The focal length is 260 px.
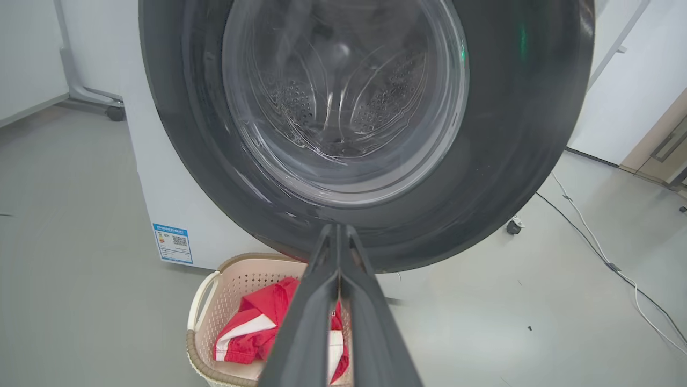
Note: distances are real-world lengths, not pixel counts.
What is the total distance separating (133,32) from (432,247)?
0.48 m

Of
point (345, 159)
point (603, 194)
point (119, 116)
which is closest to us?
point (345, 159)

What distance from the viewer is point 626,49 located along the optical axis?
2271 mm

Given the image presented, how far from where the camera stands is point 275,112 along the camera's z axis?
421 mm

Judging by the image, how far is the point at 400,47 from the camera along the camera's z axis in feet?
1.17

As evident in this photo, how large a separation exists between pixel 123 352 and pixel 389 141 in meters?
0.60

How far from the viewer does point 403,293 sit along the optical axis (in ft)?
2.14

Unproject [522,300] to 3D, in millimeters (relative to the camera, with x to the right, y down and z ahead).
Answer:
(564, 299, 826)

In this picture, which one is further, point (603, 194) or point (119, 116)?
point (603, 194)

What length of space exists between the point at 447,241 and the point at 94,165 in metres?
1.06

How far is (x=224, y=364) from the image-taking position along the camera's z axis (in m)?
0.43

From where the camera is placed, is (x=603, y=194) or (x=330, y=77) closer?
(x=330, y=77)

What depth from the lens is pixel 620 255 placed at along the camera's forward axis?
1272 mm

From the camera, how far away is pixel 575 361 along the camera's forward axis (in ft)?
2.25

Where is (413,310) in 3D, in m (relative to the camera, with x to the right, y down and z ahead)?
(0.181, 0.273, 0.692)

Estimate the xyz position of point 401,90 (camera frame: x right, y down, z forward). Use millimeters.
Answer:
(85, -173, 391)

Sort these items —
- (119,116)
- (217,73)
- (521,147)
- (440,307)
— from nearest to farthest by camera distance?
(521,147) → (217,73) → (440,307) → (119,116)

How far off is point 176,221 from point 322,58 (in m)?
0.41

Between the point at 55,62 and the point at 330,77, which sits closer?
the point at 330,77

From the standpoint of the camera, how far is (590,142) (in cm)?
274.9

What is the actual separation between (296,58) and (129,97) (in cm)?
25.5

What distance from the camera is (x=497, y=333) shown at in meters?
0.70

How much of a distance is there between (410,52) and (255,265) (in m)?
0.45
